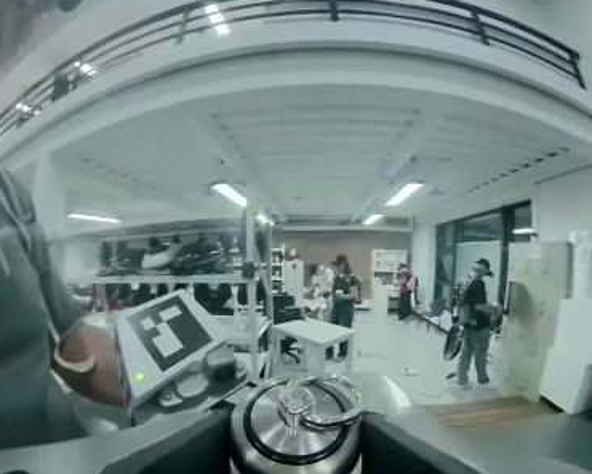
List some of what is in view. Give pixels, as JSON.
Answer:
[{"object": "lid", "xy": [295, 437]}]

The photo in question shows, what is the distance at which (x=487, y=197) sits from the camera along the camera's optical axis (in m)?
3.539

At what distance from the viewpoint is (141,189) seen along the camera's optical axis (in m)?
4.014

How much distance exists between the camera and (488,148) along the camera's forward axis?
7.843 ft

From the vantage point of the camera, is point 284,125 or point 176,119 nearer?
point 176,119

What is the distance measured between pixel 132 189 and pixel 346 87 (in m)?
3.796

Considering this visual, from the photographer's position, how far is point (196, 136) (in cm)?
255.9

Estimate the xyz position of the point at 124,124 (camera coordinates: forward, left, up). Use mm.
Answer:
(1747, 1380, 988)

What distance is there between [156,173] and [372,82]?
3.317m

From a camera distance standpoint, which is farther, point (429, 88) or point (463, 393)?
point (463, 393)

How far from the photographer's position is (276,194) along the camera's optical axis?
501.5cm

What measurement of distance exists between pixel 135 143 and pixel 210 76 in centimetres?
152.8

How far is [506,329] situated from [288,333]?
2.759 m

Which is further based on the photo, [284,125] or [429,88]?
[284,125]

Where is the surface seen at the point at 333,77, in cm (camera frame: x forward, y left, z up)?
(148.9, -23.3, 103.3)

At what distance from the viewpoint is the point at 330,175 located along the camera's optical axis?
3.903 meters

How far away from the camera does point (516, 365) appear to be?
78.06 inches

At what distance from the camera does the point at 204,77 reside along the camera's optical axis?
5.224 ft
